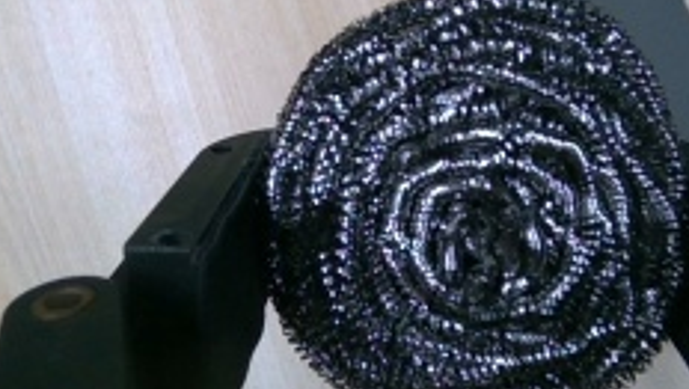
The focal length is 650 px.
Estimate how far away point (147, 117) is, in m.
0.203
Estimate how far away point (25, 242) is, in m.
0.200
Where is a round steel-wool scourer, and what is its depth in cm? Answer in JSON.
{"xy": [476, 173], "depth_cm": 6.7}
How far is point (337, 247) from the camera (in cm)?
7.0
